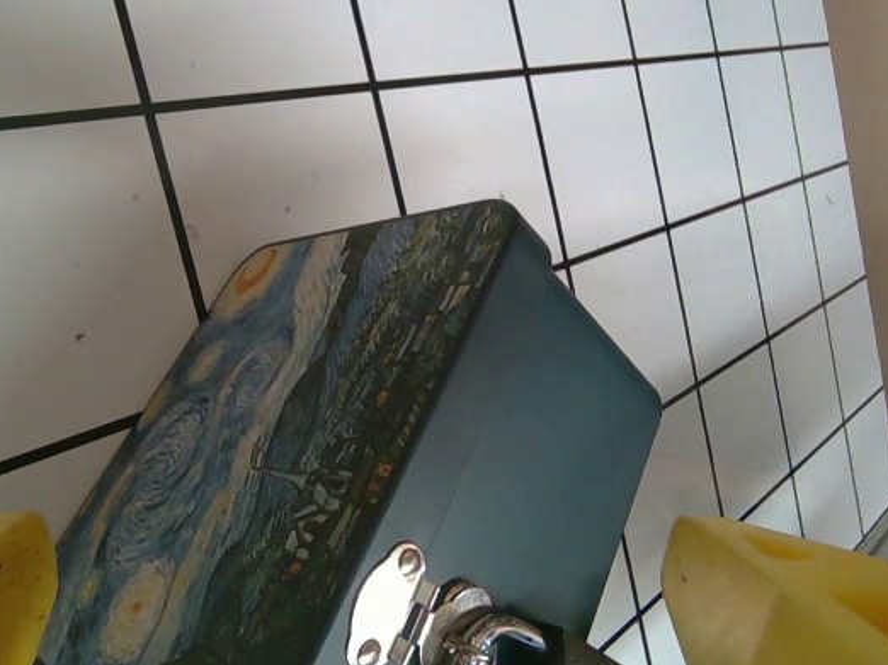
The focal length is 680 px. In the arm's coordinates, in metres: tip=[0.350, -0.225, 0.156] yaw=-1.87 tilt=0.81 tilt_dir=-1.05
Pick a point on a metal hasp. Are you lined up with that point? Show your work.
Metal hasp: at (407, 618)
Going straight down, the gripper lands at: (86, 448)
Offset right in the picture ≈ 0.023 m
Offset up in the picture ≈ -0.019 m
Picture right, in the arm's axes = (cos(yaw), sin(yaw)) = (cos(-1.87), sin(-1.87)) = (-0.295, -0.956)
Picture up, in the arm's axes = (-sin(yaw), cos(yaw)) = (0.956, -0.295)
Move = offset right · picture right + offset up · picture up = 0.023 · (-0.295, -0.956) + (-0.019) · (0.956, -0.295) = (-0.025, -0.016) m
New position = tip + move = (0.350, -0.225) + (-0.025, -0.016) = (0.325, -0.241) m
Length of the move = √((-0.025)² + (-0.016)²) = 0.030 m
Lined up (within 0.02 m)? 0.030 ≥ 0.02, so no
